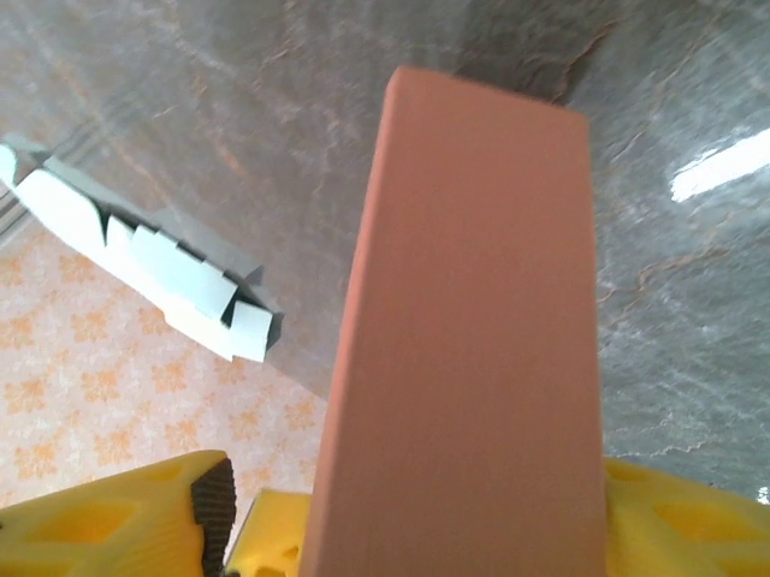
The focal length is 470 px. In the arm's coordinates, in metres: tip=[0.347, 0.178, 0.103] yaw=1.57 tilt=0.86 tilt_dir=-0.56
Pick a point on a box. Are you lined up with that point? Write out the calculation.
Box: pixel (469, 337)
Going straight down, the gripper lands at: (558, 166)
Gap right in the image ≈ 0.002 m
Gap up in the image ≈ 0.034 m, ignoring height (the point only appears below the landing spot because of the viewpoint)
Image right, in the arm's axes = (cos(yaw), sin(yaw)) = (cos(1.57), sin(1.57)) = (0.001, 1.000)
Image up, in the arm's axes = (-sin(yaw), cos(yaw)) = (-1.000, 0.001)
Move = gap right × image right + gap up × image up = 0.002 × (0.001, 1.000) + 0.034 × (-1.000, 0.001) = (-0.034, 0.002) m
New position = tip + move = (0.347, 0.178) + (-0.034, 0.002) = (0.313, 0.180) m
Length of the move = √((-0.034)² + 0.002²) = 0.034 m
Lined up (within 0.02 m)? 0.034 ≥ 0.02, so no
